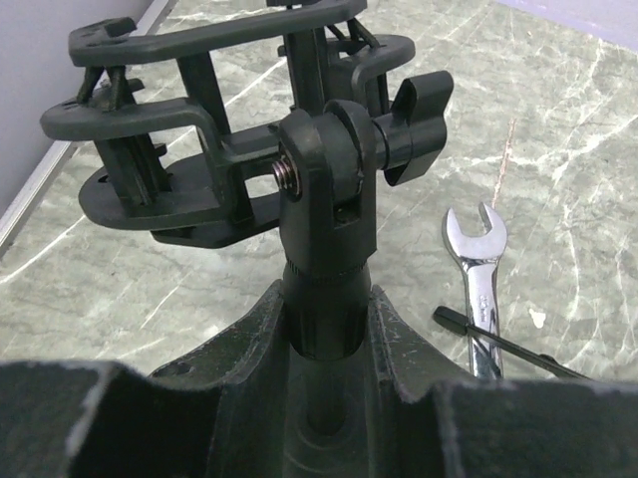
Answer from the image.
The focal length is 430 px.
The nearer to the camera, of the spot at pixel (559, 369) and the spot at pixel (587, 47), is the spot at pixel (559, 369).
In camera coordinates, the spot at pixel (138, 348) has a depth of twenty-five centimetres.
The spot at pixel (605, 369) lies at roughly twenty-six centimetres from the camera.
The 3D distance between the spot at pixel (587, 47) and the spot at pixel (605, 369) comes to twenty-eight centimetres.
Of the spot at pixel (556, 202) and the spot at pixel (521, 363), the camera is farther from the spot at pixel (556, 202).
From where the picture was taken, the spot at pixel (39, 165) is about thirty-one centimetres away.
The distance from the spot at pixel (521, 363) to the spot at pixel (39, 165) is thirty-five centimetres.
